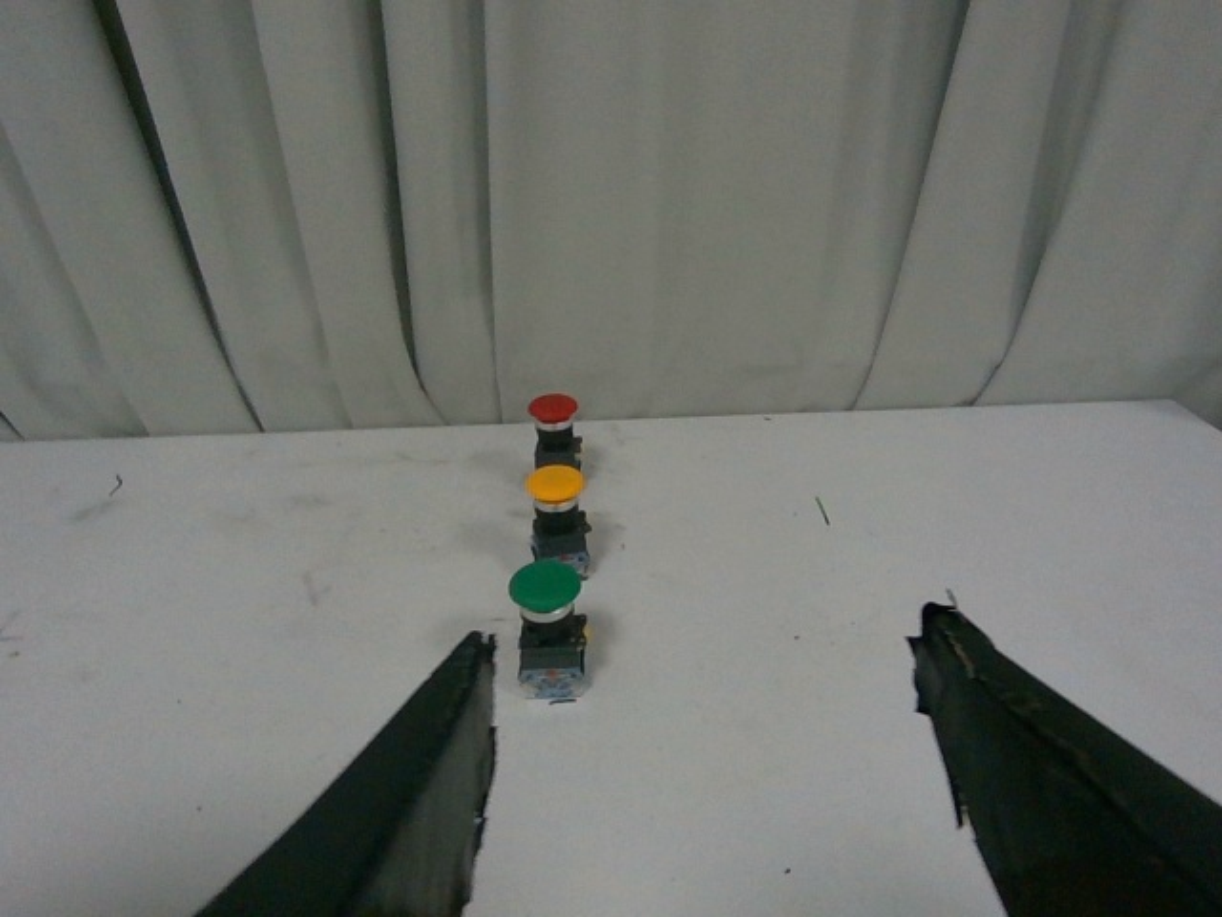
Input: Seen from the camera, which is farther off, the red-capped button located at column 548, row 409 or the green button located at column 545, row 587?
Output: I'd go with the red-capped button.
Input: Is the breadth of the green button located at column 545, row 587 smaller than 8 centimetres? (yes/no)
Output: yes
